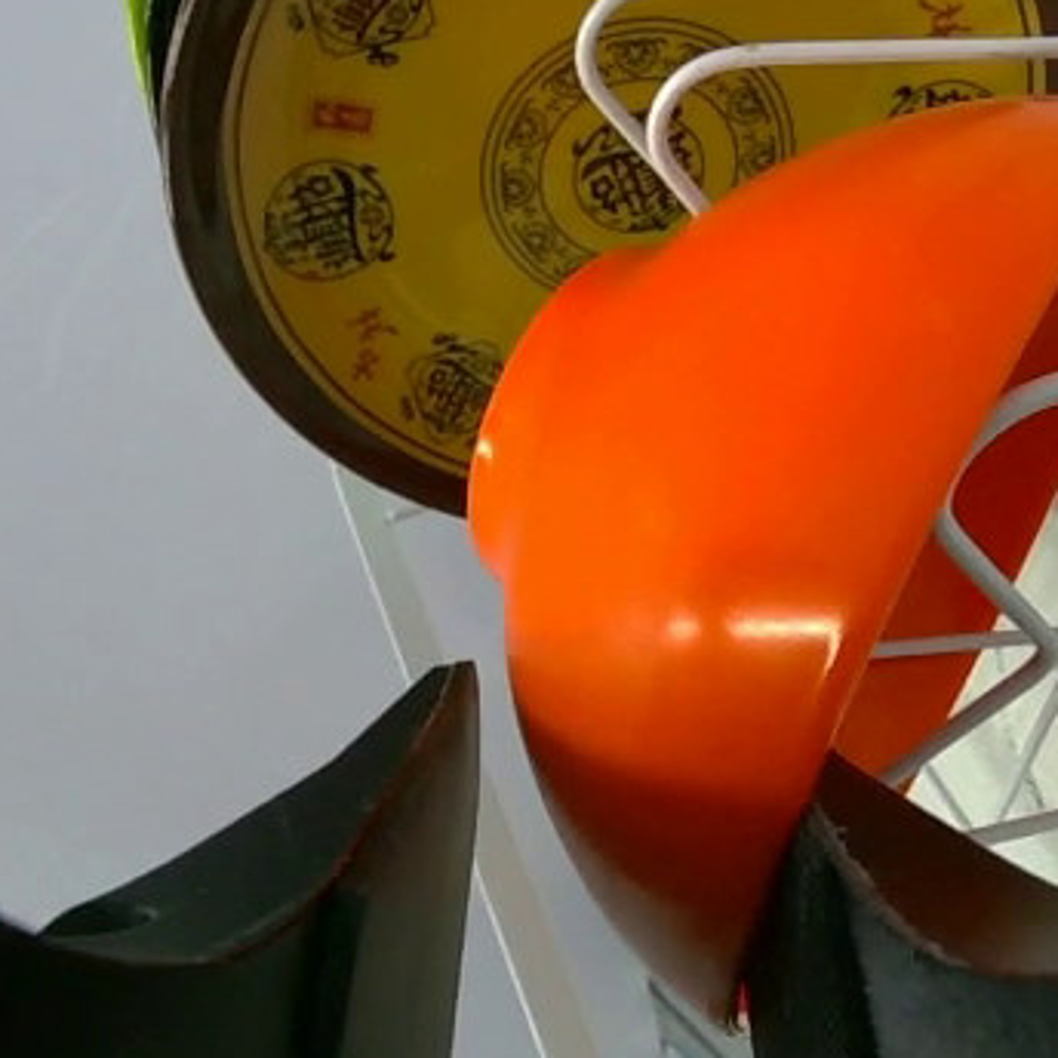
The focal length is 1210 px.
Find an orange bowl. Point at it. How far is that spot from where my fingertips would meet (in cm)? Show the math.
Where the fingertips would meet: at (591, 672), depth ≈ 14.9 cm
Orange bowl: at (733, 422), depth ≈ 10.3 cm
Forward = object depth − fingertip depth = 10.3 − 14.9 = -4.6 cm
Right of the fingertips ≈ 1.2 cm
Down from the fingertips ≈ -2.7 cm
Straight-line distance = √(forward² + right² + down²) = √((-4.6)² + 1.2² + (-2.7)²) = 5.5 cm
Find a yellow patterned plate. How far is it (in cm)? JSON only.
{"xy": [389, 155], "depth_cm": 20.1}
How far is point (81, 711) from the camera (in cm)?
48.2
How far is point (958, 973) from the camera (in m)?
0.06
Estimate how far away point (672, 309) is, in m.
0.11
